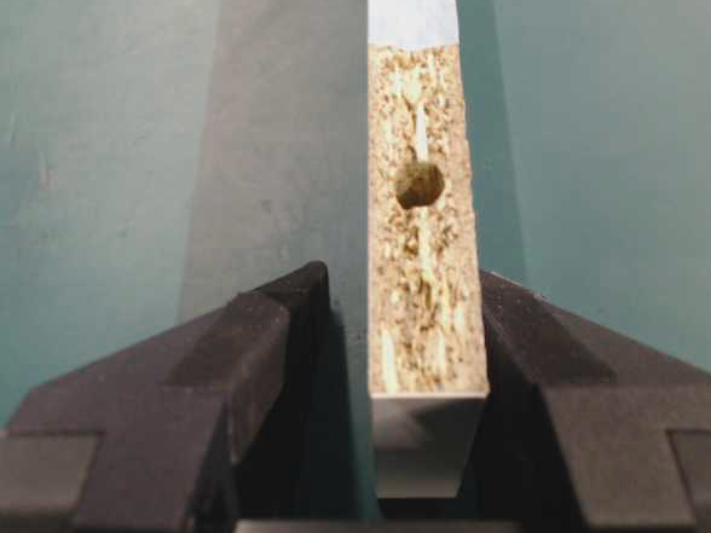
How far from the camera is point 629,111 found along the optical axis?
16.7 centimetres

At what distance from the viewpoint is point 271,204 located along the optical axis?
15.7cm

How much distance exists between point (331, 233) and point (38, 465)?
3.43 inches

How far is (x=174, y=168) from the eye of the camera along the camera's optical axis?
16.1 cm

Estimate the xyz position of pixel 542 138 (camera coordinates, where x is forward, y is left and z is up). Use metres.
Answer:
(0.164, -0.040, 0.027)

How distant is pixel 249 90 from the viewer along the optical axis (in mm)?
171

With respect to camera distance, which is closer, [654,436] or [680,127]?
[654,436]

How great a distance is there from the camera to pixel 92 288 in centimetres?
14.8

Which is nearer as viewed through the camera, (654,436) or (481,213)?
(654,436)

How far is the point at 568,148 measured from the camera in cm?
16.3

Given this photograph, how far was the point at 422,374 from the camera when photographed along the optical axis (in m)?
0.098

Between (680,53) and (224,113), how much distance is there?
104 mm

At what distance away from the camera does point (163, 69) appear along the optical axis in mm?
174

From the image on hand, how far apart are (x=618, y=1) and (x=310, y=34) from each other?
74 mm

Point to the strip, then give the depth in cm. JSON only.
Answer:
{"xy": [427, 268], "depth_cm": 10.4}

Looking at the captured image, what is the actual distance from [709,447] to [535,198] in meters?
0.090

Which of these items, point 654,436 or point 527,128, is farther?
point 527,128

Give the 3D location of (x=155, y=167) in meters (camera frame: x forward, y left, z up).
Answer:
(0.161, 0.042, 0.021)
